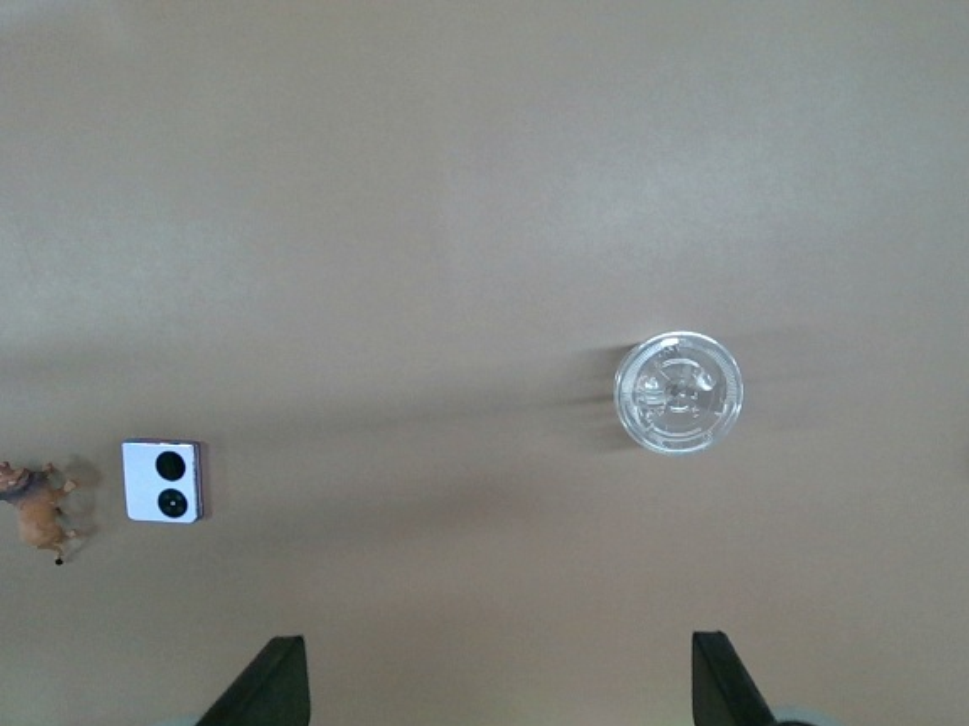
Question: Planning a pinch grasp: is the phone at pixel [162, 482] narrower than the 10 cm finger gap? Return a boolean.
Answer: true

